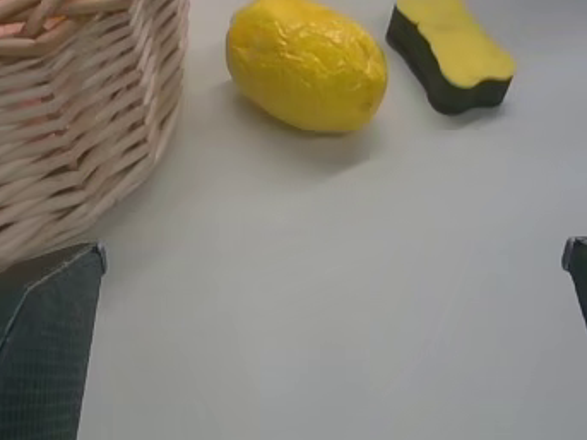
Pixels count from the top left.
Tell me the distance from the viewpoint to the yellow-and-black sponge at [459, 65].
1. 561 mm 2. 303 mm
2
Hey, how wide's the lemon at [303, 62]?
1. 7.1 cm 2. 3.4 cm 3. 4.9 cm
3
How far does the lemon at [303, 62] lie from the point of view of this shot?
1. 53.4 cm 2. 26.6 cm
2
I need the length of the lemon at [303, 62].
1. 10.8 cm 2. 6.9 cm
2
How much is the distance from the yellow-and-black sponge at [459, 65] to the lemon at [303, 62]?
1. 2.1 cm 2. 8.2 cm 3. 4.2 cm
2
